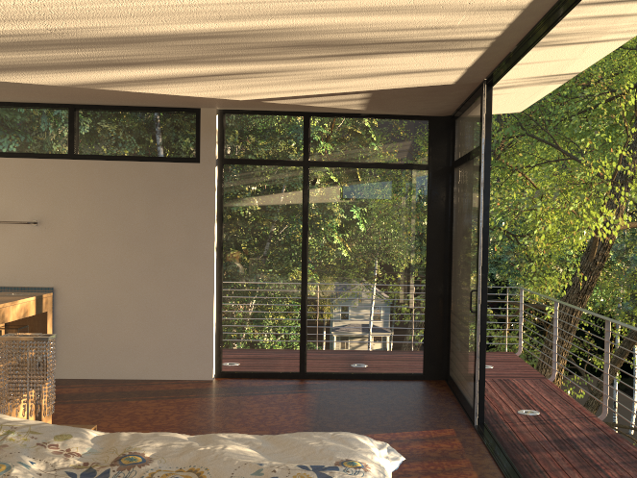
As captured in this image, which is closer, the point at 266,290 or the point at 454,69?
the point at 454,69

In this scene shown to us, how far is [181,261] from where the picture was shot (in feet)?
26.0

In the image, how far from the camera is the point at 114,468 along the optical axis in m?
2.98

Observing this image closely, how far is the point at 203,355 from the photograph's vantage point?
26.0ft

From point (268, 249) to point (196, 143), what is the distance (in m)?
1.16

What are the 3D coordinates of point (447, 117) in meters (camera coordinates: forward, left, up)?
(7.91, -1.21, 1.14)

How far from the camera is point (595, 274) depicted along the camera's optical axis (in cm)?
1090

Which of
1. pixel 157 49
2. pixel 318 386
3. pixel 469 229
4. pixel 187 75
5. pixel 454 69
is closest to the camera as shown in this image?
pixel 157 49

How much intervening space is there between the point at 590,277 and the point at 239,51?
7.94m

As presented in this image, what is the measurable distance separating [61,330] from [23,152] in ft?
5.38

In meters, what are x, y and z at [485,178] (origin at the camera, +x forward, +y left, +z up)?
(6.11, -1.22, 0.44)

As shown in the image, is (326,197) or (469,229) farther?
(326,197)

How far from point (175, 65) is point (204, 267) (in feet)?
12.4

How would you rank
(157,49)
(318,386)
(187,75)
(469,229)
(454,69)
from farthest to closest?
(318,386) > (469,229) > (454,69) > (187,75) > (157,49)

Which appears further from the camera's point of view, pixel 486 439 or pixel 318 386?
pixel 318 386

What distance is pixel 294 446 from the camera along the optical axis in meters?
3.26

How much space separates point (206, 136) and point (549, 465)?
14.4 feet

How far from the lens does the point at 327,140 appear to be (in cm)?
796

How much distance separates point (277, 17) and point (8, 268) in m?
5.25

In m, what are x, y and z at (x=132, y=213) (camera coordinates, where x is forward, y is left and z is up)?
(7.93, 1.67, 0.23)

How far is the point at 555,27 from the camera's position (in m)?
4.41

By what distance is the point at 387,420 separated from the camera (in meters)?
6.27

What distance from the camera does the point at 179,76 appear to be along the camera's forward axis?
4578 millimetres
